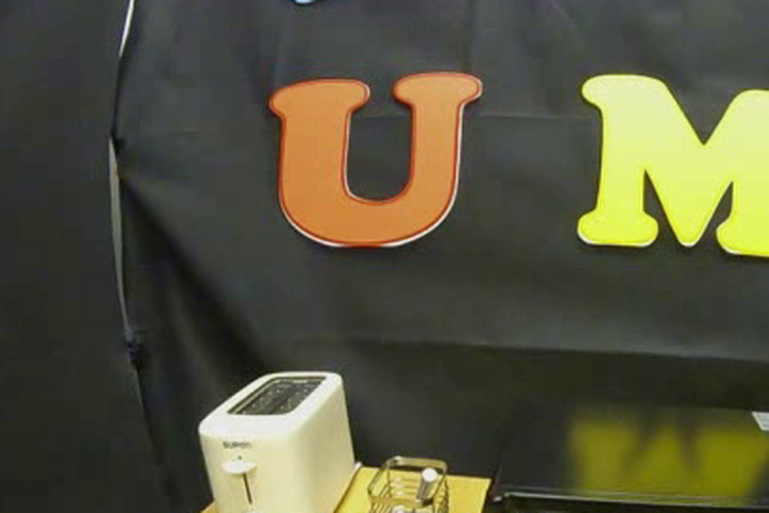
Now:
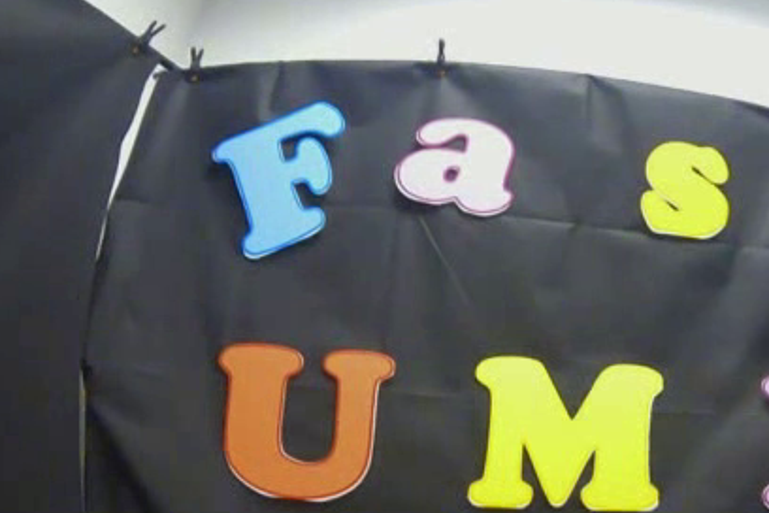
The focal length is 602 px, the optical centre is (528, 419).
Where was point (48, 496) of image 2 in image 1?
[75, 292]
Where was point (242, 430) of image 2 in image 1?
[299, 175]
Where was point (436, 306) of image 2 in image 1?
[529, 27]
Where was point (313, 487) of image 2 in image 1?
[387, 230]
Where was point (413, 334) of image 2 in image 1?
[503, 56]
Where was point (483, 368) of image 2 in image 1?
[591, 87]
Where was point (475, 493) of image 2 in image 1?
[587, 227]
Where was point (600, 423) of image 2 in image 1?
[737, 151]
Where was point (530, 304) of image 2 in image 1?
[644, 25]
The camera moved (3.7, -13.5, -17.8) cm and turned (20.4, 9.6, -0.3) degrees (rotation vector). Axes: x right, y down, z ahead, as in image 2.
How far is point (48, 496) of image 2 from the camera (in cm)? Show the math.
Same point in image 1: (75, 292)
Lens distortion: too large to triangulate
Depth ≈ 78.4 cm
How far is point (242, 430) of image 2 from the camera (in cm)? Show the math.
Same point in image 1: (299, 175)
Lens distortion: too large to triangulate
Depth ≈ 99.7 cm
